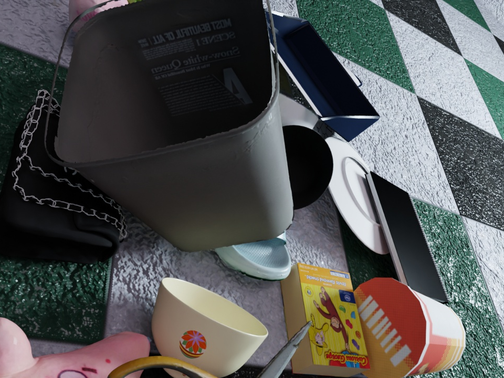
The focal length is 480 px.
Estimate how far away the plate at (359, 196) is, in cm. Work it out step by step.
Edge pixels: (340, 139), (365, 246)
Real size ≈ 17.8 cm
Size in pixels = √((365 - 340)² + (246 - 139)²) = 110 px
Depth = focal length × real size / size in pixels = 480 × 17.8 / 110 = 77.7 cm
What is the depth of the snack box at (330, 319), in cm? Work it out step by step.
Edge pixels: (315, 266), (331, 376)
Real size ≈ 14.0 cm
Size in pixels = √((331 - 315)² + (376 - 266)²) = 111 px
Depth = focal length × real size / size in pixels = 480 × 14.0 / 111 = 60.5 cm
